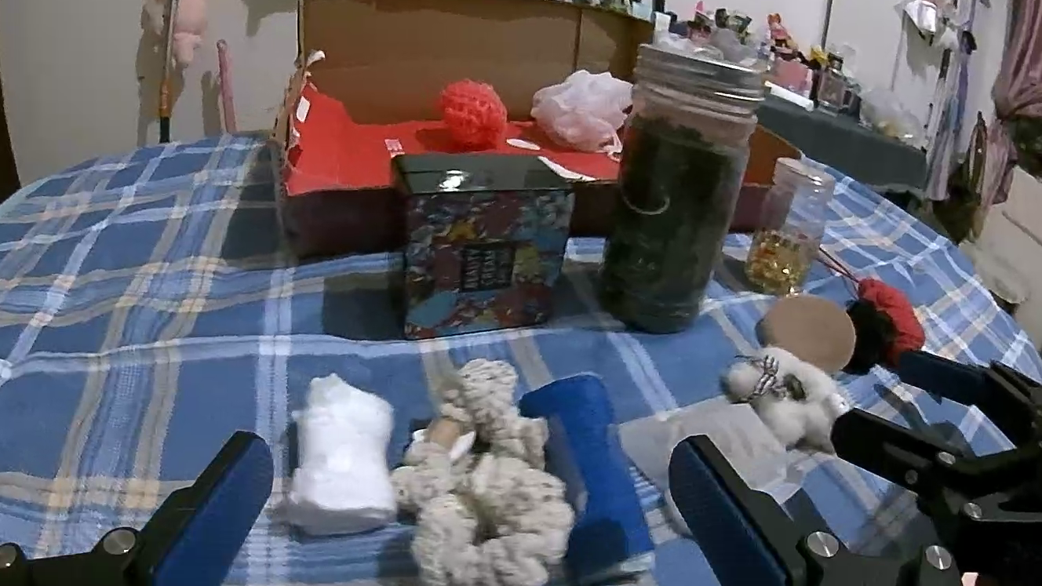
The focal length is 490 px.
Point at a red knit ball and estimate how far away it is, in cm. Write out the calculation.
Position in the image: (473, 111)
Endpoints: (441, 118), (507, 112)
Apparent size = √((507 - 441)² + (118 - 112)²) = 66 px
True size ≈ 5.4 cm
Distance from the camera = focal length · true size / apparent size = 490 · 5.4 / 66 = 40.1 cm
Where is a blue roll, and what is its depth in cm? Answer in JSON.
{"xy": [599, 467], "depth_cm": 13.7}
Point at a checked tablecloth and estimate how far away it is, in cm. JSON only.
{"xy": [104, 303], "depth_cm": 20.1}
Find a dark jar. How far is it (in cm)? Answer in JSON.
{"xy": [681, 193], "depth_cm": 18.1}
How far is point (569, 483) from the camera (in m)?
0.136
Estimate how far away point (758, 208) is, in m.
0.302
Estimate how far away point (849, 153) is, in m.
0.972
